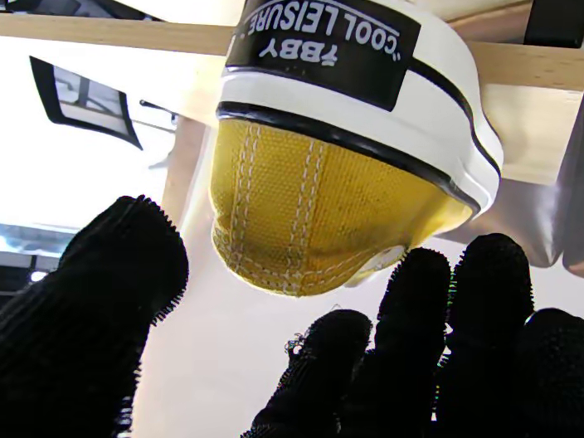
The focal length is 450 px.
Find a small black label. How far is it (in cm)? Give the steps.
Pixel: (315, 36)
Endpoints: (242, 19), (409, 63)
Size in pixels = √((409 − 242)² + (63 − 19)²) = 173 px
Actual size ≈ 3.9 cm
Depth = focal length × actual size / size in pixels = 450 × 3.9 / 173 = 10.1 cm
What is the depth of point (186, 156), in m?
0.761
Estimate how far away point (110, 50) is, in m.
0.220
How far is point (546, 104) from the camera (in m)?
0.152
